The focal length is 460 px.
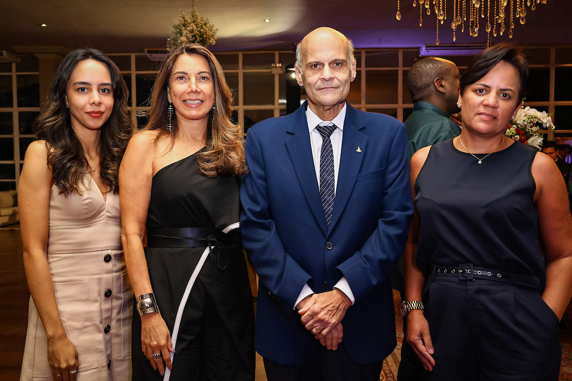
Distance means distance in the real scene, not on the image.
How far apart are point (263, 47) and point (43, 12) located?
213 inches

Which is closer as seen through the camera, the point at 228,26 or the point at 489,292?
the point at 489,292

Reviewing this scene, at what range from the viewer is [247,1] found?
8509 millimetres

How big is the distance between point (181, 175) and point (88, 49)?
697mm

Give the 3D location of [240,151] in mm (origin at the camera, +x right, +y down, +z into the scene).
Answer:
(-181, -156, 1820)

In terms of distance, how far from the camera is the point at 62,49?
12.3m

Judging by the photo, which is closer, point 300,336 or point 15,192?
point 300,336

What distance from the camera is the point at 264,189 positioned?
1.63m

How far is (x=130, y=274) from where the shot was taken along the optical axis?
5.48ft

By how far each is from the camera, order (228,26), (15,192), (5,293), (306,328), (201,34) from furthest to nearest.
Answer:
(15,192) > (228,26) > (201,34) > (5,293) > (306,328)

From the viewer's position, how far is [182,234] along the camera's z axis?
172 cm

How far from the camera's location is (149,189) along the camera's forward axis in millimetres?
1720

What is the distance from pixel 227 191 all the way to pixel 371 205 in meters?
0.54

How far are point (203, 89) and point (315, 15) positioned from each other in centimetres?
828

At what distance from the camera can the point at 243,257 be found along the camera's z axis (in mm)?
1859

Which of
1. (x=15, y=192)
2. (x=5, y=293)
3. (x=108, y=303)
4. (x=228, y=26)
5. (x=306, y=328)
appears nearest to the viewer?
(x=306, y=328)

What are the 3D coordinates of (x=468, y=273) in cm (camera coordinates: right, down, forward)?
(61, 28, 156)

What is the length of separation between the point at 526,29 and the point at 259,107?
278 inches

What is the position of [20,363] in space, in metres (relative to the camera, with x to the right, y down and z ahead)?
(-2.04, 1.33, 3.48)

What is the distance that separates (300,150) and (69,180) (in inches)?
34.9

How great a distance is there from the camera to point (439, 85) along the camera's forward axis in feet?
9.36

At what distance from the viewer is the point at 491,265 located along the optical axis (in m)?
1.56

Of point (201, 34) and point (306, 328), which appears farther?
point (201, 34)
